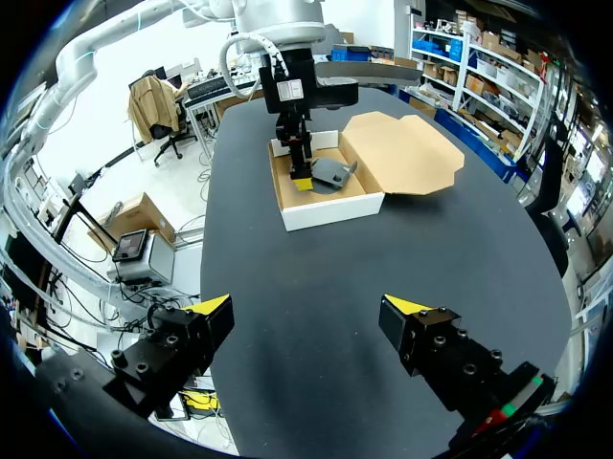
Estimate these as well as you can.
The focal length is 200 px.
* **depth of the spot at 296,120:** 0.22 meters.
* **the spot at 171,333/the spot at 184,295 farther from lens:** The spot at 184,295.
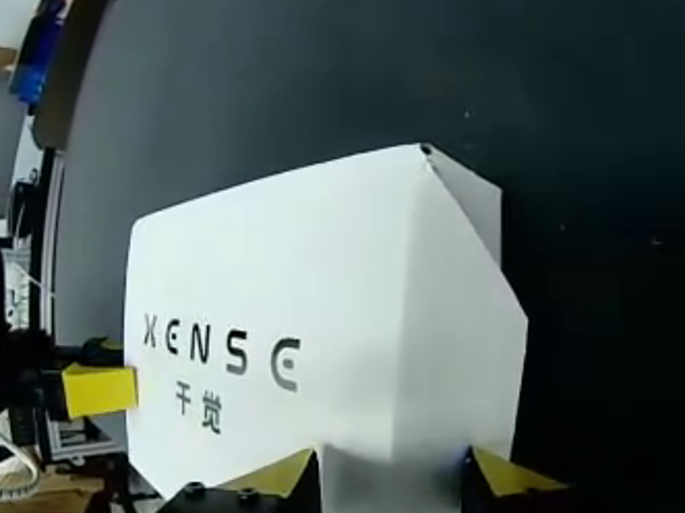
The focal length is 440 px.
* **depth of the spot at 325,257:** 0.12 meters.
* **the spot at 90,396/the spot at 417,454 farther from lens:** The spot at 90,396.
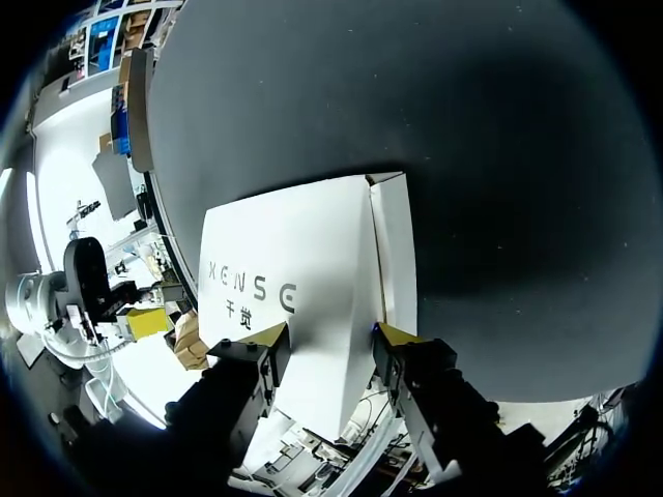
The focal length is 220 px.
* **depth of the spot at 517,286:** 0.09 meters.
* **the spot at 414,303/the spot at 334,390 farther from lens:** The spot at 414,303.
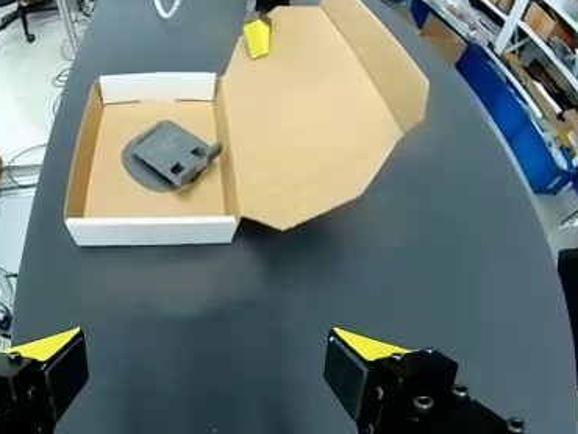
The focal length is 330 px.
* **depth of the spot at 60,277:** 0.23 meters.
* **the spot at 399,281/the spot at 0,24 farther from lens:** The spot at 0,24.
